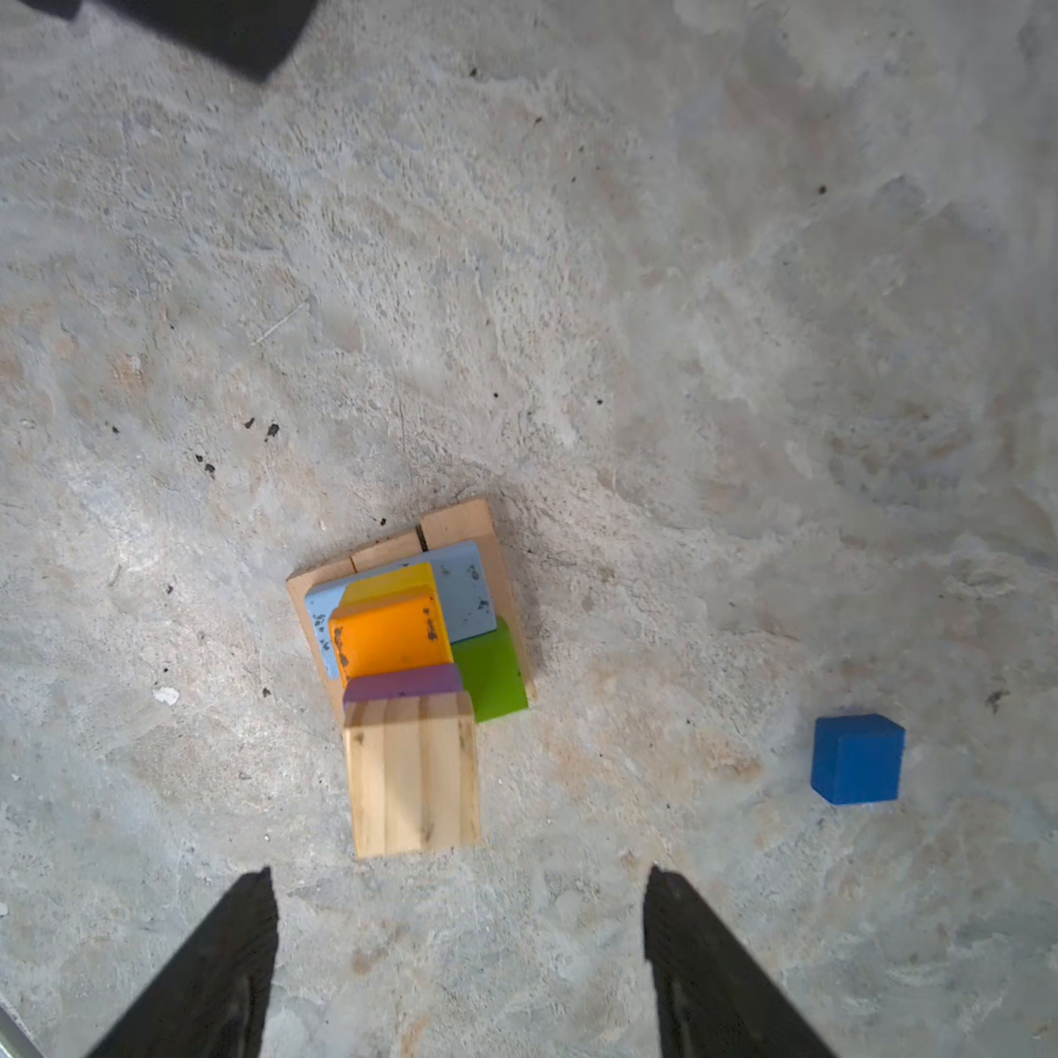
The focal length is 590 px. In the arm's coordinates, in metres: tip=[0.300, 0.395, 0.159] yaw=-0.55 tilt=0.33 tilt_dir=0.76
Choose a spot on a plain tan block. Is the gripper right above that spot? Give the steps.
Plain tan block: at (413, 778)
Where the gripper would land: (433, 784)
Gap right in the image ≈ -0.006 m
Gap up in the image ≈ 0.001 m
Image right, in the arm's axes = (cos(yaw), sin(yaw)) = (cos(-0.55), sin(-0.55)) = (0.853, -0.523)
Image up, in the arm's axes = (-sin(yaw), cos(yaw)) = (0.523, 0.853)
Move = gap right * image right + gap up * image up = -0.006 * (0.853, -0.523) + 0.001 * (0.523, 0.853) = (-0.005, 0.004) m
Goal = tip + move = (0.300, 0.395) + (-0.005, 0.004) = (0.295, 0.399) m
Distance to move = sqrt((-0.005)^2 + 0.004^2) = 0.006 m
Lined up (within 0.02 m)? 0.006 < 0.02, so yes
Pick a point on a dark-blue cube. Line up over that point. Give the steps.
Dark-blue cube: at (858, 759)
Where the gripper would land: (433, 784)
Gap right in the image ≈ 0.180 m
Gap up in the image ≈ -0.042 m (measured parallel to the ground, though from here the point appears above the landing spot)
Image right, in the arm's axes = (cos(yaw), sin(yaw)) = (cos(-0.55), sin(-0.55)) = (0.853, -0.523)
Image up, in the arm's axes = (-sin(yaw), cos(yaw)) = (0.523, 0.853)
Move = gap right * image right + gap up * image up = 0.180 * (0.853, -0.523) + (-0.042) * (0.523, 0.853) = (0.132, -0.130) m
Goal = tip + move = (0.300, 0.395) + (0.132, -0.130) = (0.432, 0.265) m
Distance to move = sqrt(0.132^2 + (-0.130)^2) = 0.185 m
Lined up to begin with (within 0.02 m)? 0.185 >= 0.02, so no
